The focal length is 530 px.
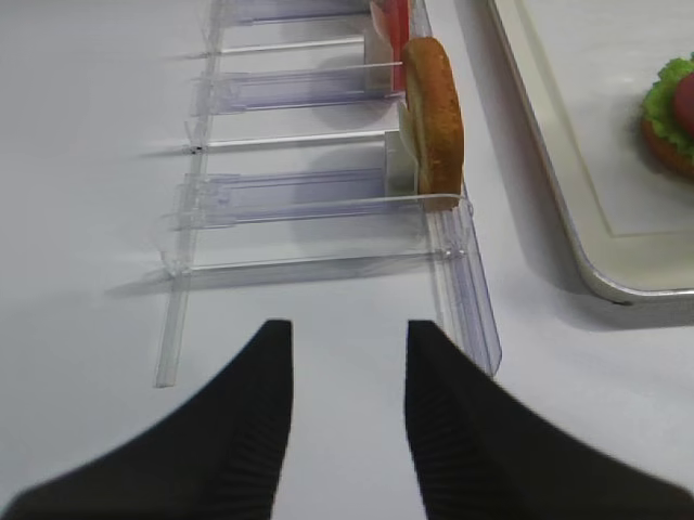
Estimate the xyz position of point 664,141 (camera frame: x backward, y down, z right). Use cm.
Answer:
(-37.5, -6.6, 22.1)

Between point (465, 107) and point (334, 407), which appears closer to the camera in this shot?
point (334, 407)

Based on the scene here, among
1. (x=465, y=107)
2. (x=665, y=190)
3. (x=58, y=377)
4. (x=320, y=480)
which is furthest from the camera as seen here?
(x=465, y=107)

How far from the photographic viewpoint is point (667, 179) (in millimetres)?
386

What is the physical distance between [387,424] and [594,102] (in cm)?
30.3

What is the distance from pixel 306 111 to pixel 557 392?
28.8 cm

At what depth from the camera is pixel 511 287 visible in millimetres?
348

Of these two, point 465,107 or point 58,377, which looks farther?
point 465,107

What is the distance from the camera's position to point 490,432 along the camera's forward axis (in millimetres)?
73

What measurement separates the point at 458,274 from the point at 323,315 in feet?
0.31

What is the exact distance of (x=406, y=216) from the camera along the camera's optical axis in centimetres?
38.0

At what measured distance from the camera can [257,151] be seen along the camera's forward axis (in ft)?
1.40

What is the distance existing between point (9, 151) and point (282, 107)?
8.91 inches

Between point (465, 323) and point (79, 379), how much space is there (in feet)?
0.79

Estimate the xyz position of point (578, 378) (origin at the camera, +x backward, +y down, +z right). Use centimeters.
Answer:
(-31.3, 8.4, 13.5)

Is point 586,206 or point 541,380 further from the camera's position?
point 586,206

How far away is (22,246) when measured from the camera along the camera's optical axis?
387mm

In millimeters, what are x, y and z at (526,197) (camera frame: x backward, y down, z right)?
(-388, -28, 130)

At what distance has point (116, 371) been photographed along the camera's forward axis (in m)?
0.33

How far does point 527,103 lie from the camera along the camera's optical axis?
16.39 inches

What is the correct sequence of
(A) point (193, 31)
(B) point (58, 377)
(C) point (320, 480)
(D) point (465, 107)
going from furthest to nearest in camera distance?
1. (A) point (193, 31)
2. (D) point (465, 107)
3. (B) point (58, 377)
4. (C) point (320, 480)

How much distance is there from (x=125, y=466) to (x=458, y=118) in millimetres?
266

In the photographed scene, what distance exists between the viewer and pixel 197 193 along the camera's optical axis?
406 millimetres
